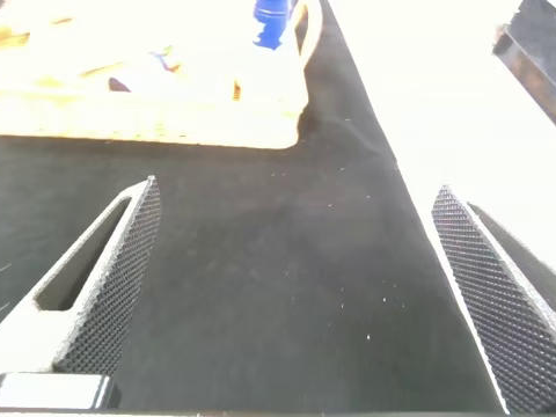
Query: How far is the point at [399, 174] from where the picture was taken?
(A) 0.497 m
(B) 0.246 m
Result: A
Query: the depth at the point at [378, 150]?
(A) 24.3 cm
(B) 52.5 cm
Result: B
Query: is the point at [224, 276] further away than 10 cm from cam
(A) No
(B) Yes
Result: B
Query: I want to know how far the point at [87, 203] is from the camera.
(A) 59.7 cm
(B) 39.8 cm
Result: B
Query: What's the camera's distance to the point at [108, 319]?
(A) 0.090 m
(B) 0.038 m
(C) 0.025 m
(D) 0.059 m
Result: A
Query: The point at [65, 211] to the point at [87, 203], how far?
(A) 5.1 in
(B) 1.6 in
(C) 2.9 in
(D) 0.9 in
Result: D
